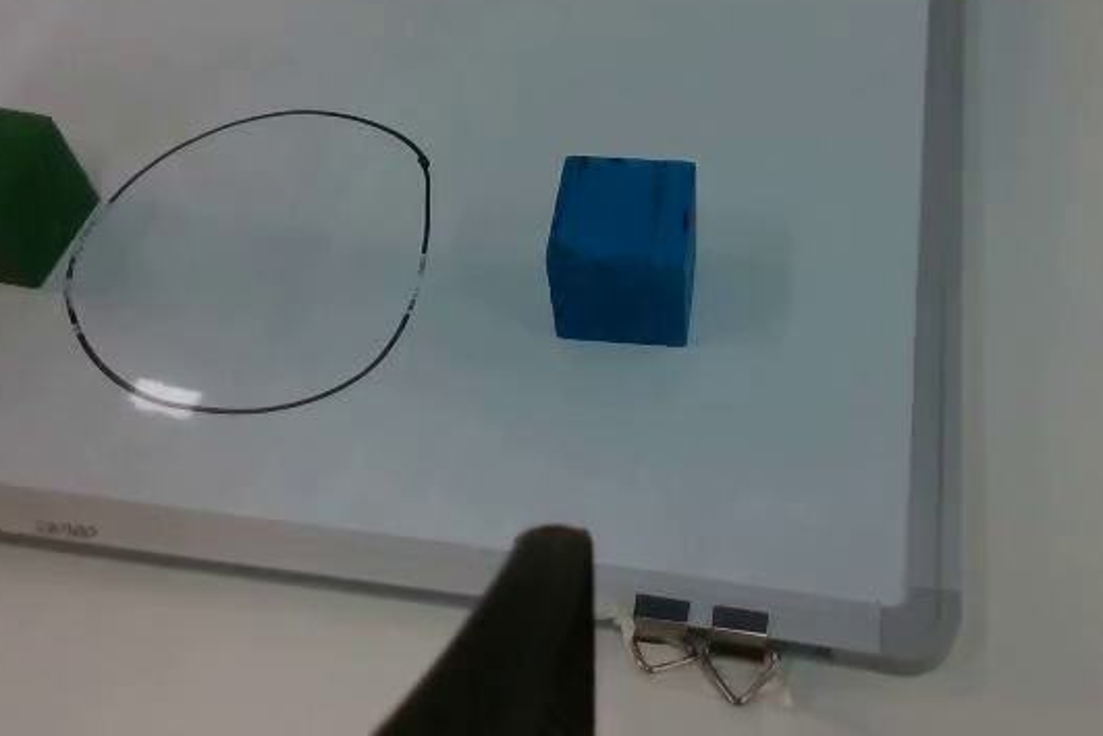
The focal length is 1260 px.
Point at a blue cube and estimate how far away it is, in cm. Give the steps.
Position in the image: (624, 250)
Opposite edges: (616, 341), (626, 158)
Apparent span = √((626 − 616)² + (341 − 158)²) = 183 px
True span ≈ 6.7 cm
Depth = focal length × true span ÷ apparent span = 1260 × 6.7 ÷ 183 = 46.1 cm
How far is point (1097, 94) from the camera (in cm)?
55.4
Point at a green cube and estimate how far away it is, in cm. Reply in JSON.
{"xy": [28, 194], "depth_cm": 48.3}
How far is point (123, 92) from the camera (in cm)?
56.8
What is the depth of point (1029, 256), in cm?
49.6
